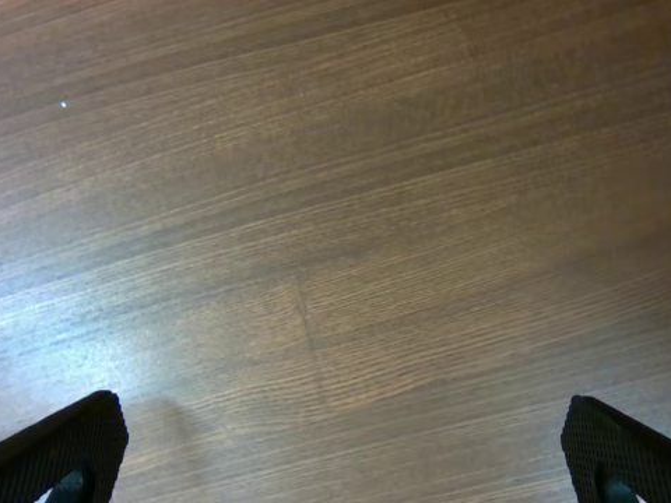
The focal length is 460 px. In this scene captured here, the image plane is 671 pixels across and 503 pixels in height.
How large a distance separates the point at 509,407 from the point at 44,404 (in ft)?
1.102

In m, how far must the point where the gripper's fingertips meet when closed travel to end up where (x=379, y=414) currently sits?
0.236

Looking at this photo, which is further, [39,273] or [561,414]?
[39,273]

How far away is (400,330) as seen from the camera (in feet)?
1.042

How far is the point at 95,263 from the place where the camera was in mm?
339

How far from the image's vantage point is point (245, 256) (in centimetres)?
33.0

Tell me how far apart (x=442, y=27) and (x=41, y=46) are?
308mm

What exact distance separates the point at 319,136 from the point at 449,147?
9.4cm

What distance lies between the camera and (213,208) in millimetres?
334

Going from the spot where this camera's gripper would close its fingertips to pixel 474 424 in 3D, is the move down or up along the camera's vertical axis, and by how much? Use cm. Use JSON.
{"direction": "down", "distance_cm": 8.5}

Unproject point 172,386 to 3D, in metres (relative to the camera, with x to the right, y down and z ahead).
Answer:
(-0.117, 0.097, 0.329)

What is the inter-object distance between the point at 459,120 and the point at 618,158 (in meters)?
0.114

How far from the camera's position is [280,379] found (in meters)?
0.323

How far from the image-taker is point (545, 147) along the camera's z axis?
316mm

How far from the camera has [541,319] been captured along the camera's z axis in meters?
0.310

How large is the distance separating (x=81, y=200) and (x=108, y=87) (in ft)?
0.291

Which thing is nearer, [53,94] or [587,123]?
[587,123]

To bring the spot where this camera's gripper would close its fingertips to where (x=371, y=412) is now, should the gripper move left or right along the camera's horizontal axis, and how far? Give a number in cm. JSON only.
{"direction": "right", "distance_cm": 2.3}

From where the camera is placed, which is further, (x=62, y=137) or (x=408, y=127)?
(x=62, y=137)

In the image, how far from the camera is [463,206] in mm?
319

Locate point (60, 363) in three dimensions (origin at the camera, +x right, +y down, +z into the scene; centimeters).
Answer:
(-20.3, 8.3, 33.7)

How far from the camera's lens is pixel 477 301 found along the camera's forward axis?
1.031ft

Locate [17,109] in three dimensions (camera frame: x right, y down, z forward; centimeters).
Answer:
(-24.5, -11.0, 35.2)

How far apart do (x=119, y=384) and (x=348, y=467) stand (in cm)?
17.6

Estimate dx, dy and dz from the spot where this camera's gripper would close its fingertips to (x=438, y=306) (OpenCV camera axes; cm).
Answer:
(7.0, 0.4, 22.1)
